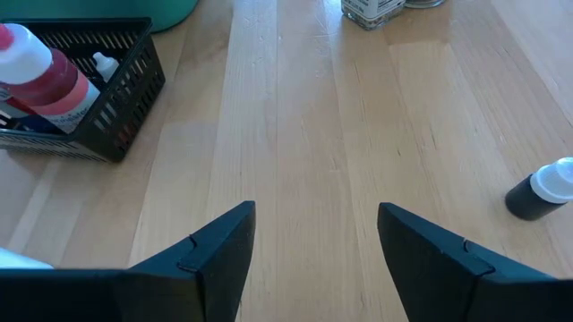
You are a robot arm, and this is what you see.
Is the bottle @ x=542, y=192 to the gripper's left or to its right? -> Right.
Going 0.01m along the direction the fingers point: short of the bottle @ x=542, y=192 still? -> Yes.
